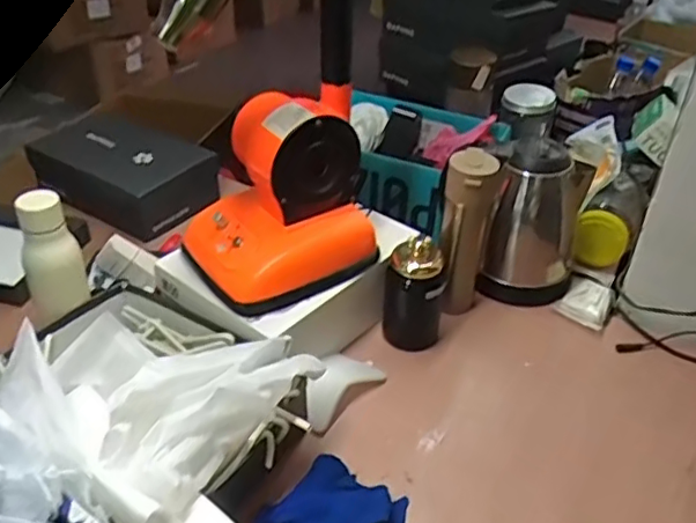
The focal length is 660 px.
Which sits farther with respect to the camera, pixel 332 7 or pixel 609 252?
pixel 609 252

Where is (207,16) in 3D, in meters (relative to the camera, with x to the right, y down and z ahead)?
(-0.132, -0.230, 0.617)

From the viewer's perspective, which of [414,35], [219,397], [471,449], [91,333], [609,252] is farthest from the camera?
[414,35]

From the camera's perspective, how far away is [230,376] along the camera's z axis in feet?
1.97

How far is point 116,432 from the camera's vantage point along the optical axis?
1.833 ft

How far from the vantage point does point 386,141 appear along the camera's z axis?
1162 millimetres

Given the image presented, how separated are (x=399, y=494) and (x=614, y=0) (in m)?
1.58

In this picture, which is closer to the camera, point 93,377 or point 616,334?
point 93,377

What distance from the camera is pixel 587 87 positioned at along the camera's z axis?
1208 mm

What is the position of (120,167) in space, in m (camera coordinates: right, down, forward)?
(-0.377, -0.156, 1.088)

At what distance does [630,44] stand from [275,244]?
1009 mm

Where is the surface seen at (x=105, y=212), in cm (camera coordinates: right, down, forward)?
(-40.7, -8.3, 110.3)

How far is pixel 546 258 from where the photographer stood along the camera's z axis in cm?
100.9

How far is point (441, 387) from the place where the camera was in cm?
83.3

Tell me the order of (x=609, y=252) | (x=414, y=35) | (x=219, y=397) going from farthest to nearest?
(x=414, y=35), (x=609, y=252), (x=219, y=397)

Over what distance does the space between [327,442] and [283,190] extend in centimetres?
29.9

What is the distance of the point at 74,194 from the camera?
1121 millimetres

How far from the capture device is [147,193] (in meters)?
1.03

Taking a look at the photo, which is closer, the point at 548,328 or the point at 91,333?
the point at 91,333

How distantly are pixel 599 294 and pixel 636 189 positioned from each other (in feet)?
0.77

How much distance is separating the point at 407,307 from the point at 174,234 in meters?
0.42

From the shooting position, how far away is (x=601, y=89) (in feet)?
3.89

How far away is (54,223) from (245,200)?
223 millimetres
